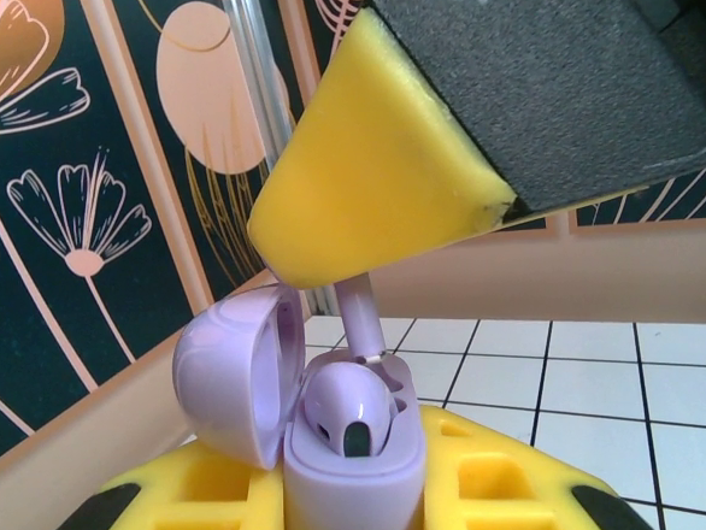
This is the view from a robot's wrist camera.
Say which is nearer to the lens: pixel (21, 143) or pixel (568, 52).
pixel (568, 52)

Could you check if pixel (458, 164) is closer to the camera than 1 inch? Yes or no?
No.

the depth at pixel (649, 247) (inches)? A rough figure will do. Digits only.
25

So how far away from us is pixel (343, 176) in this picture (inches)? A rough figure will do. Digits only.
3

Need depth of pixel (10, 322) from the camera. [inches] A rough figure will do. Digits only.
18

Does pixel (596, 175) fall at a range of less than 4.3 inches from the camera? Yes or no?
Yes.

Give an estimate of the distance between pixel (458, 164) and pixel (21, 143). [inches] A rough figure will do. Digits only.
21

